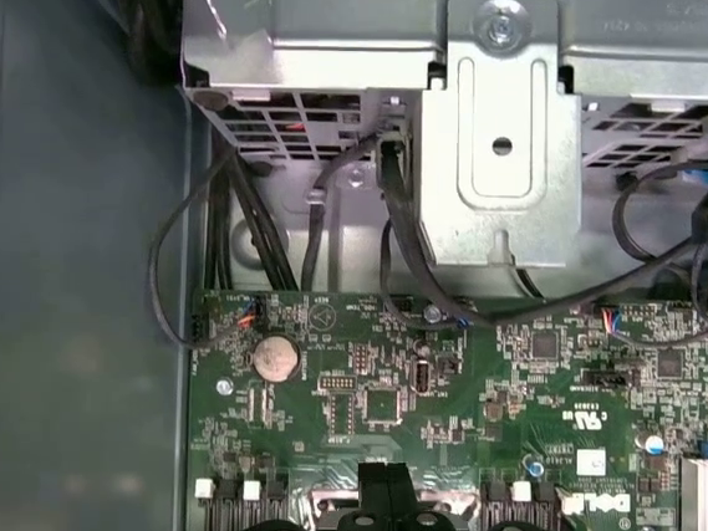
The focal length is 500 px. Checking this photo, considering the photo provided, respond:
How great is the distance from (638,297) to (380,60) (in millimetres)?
176

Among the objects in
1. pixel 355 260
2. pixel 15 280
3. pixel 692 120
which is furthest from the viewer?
pixel 355 260

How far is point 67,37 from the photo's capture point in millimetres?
136

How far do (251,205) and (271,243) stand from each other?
20mm

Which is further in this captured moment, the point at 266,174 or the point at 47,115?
the point at 266,174

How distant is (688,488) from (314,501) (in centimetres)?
16.8

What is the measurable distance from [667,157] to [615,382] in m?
0.102

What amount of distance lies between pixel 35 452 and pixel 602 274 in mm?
238

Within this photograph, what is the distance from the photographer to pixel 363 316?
22.6cm

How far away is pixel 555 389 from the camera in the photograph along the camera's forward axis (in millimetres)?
224

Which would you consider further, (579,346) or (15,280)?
(579,346)

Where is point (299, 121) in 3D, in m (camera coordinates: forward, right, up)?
(0.183, -0.020, 0.053)

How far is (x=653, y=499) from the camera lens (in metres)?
0.221

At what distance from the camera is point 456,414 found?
22.3 centimetres

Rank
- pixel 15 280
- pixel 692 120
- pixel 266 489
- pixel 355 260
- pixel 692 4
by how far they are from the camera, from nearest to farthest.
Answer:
pixel 15 280 < pixel 692 4 < pixel 692 120 < pixel 266 489 < pixel 355 260

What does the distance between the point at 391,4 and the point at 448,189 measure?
5.9cm

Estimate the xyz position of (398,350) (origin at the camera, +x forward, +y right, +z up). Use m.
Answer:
(0.225, 0.021, -0.039)

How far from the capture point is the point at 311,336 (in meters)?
0.226

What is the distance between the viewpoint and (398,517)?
0.110 m

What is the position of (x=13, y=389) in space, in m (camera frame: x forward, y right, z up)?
(0.117, -0.082, -0.030)

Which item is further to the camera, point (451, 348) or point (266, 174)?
point (266, 174)

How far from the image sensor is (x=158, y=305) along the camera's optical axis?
7.38 inches

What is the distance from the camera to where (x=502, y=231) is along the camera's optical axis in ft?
0.480
